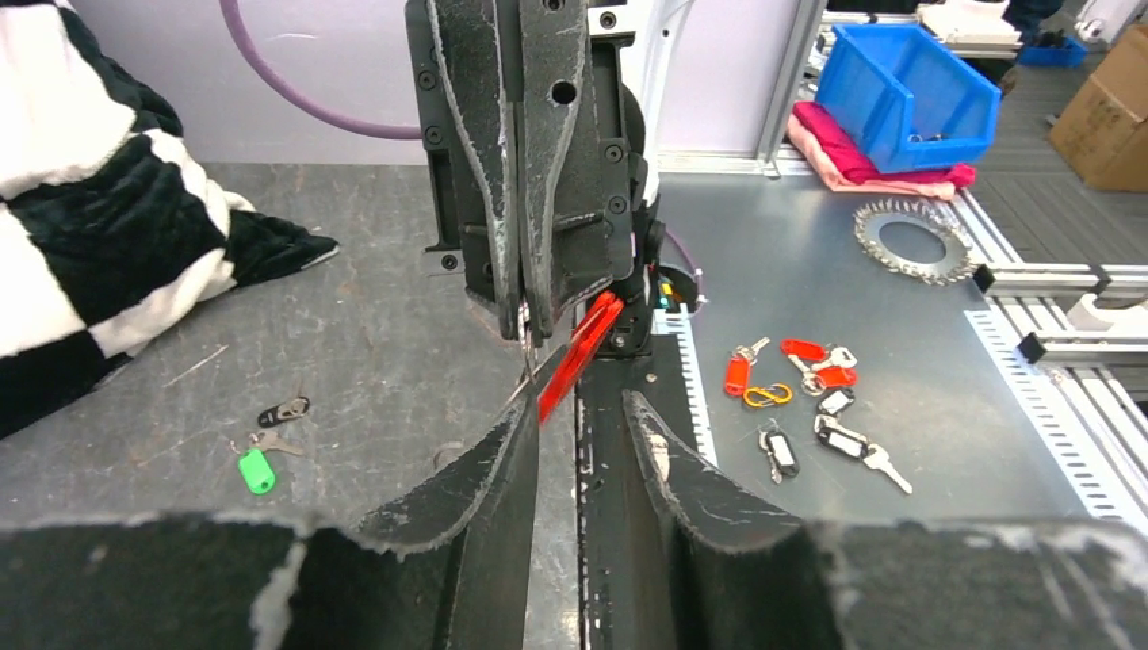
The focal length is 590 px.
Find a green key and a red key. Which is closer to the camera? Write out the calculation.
Green key: pixel (256, 473), depth ≈ 51.8 cm
Red key: pixel (807, 351), depth ≈ 63.9 cm
Depths: 51.8 < 63.9
Closer to the camera: green key
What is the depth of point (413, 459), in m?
0.538
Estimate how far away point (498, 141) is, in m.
0.167
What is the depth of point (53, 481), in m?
0.508
